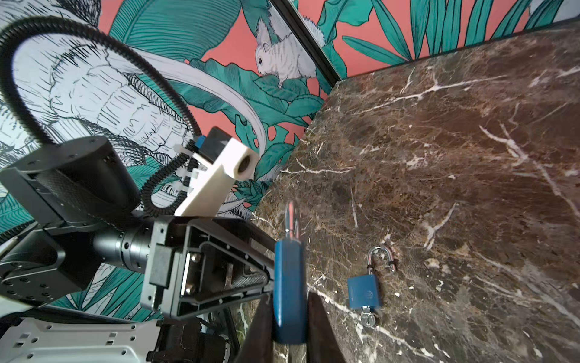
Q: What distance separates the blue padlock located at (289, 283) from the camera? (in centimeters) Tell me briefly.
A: It's about 7.7 centimetres away.
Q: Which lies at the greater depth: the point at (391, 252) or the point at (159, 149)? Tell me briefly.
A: That's the point at (159, 149).
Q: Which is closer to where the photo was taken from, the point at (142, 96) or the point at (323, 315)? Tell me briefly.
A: The point at (323, 315) is closer.
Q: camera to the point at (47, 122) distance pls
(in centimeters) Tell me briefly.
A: Estimated at 44.7 centimetres.
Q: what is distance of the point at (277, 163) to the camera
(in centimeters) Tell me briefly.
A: Estimated at 73.6 centimetres.
